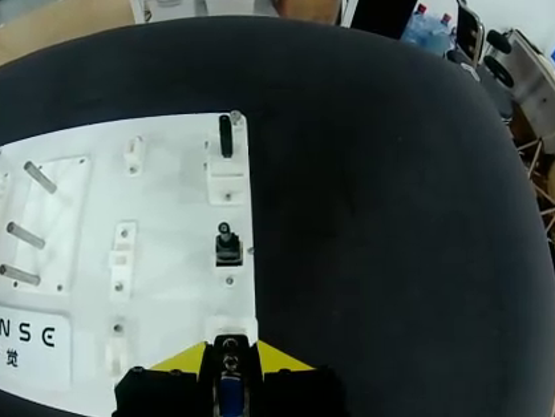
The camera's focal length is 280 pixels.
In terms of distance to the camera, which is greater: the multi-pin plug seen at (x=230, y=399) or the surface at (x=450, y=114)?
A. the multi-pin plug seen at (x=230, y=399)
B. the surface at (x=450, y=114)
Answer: B
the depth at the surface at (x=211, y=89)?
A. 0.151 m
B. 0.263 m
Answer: B
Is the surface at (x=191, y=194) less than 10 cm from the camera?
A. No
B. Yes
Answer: A
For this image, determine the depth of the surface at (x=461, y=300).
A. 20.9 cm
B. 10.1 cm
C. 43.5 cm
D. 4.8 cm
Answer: A
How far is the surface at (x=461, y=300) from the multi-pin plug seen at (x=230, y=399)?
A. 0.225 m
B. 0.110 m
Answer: A
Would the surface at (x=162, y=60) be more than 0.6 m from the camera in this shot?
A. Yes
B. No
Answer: B
